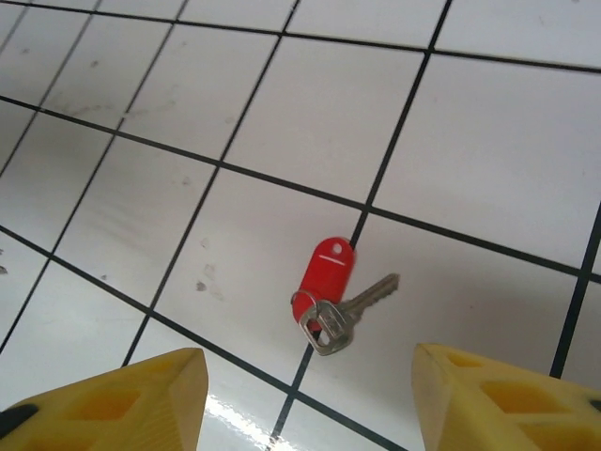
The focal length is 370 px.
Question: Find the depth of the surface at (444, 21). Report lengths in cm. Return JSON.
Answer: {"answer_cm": 21.3}

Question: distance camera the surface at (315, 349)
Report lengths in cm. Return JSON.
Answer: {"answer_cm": 18.4}

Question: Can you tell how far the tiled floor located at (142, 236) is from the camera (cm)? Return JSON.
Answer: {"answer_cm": 23.9}

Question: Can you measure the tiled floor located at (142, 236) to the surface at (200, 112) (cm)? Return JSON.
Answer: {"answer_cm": 9.2}

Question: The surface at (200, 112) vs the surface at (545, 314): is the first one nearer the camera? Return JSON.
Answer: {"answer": false}

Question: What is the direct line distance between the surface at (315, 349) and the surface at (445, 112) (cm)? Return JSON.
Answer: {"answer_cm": 14.1}

